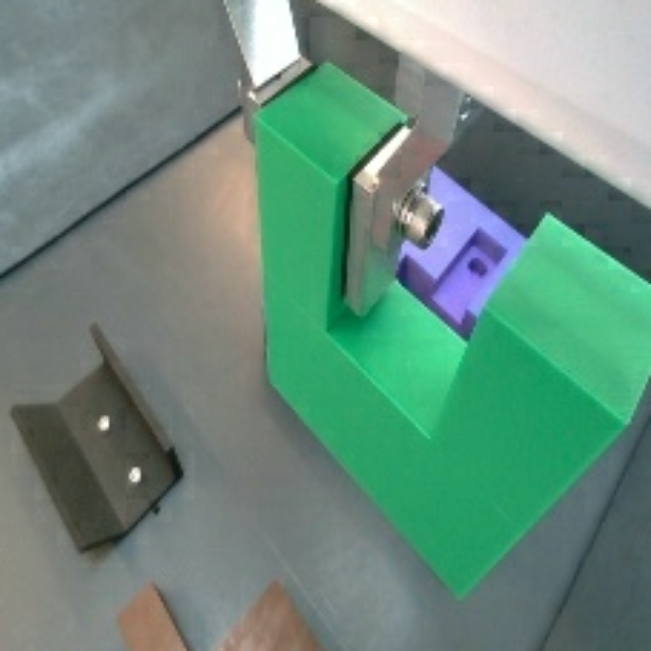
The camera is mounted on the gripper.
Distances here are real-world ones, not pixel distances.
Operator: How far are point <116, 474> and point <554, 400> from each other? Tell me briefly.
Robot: Roughly 14.5 in.
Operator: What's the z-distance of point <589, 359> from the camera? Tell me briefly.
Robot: Point <589, 359> sits about 3.4 in away.
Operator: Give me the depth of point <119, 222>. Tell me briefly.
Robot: Close to 19.8 in.
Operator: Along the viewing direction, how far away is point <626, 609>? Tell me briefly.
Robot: It's about 13.3 in away.
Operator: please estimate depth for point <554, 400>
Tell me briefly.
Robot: That's 3.5 in.
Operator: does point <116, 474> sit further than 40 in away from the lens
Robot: no
